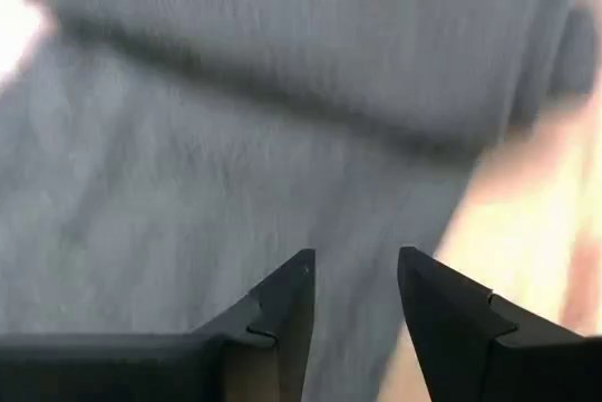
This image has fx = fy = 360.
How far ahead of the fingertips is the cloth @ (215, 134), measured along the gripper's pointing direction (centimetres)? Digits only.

6.9

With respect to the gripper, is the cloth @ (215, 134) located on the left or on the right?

left

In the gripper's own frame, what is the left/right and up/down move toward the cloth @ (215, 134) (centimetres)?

left by 6.2, up by 2.9

